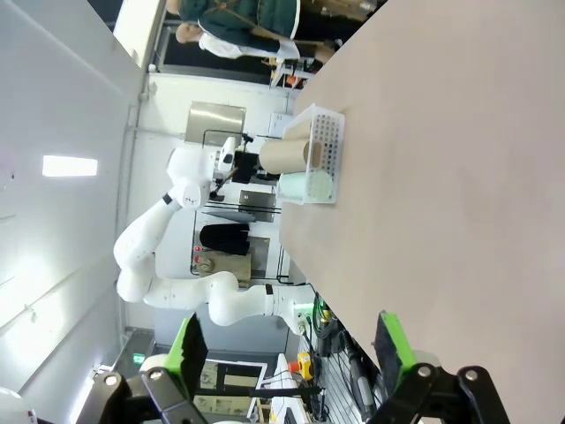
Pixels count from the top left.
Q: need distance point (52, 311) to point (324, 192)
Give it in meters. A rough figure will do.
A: ~2.53 meters
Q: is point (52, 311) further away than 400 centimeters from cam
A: Nope
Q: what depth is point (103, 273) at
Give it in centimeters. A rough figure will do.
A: 329 centimeters.
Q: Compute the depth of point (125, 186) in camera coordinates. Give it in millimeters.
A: Around 3752 millimeters.
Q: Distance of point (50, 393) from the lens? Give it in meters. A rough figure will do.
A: Looks like 1.86 meters.
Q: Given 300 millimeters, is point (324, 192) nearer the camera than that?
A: Nope
